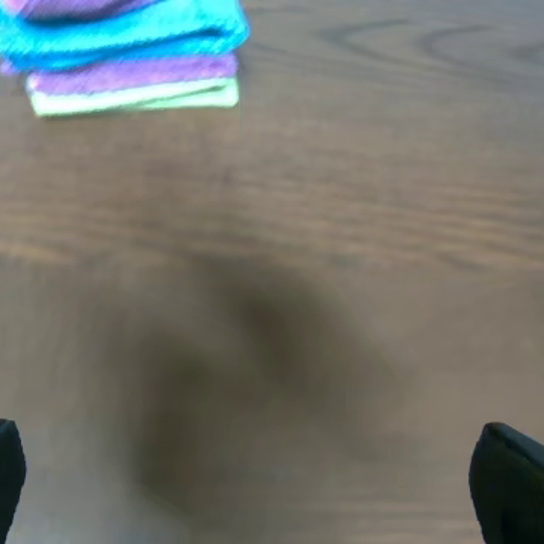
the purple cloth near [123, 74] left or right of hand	left
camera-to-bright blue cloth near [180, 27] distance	315 mm
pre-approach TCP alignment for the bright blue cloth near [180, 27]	left by 40 mm; up by 75 mm
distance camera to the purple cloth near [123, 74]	344 mm
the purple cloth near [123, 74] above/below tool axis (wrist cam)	up by 46 mm
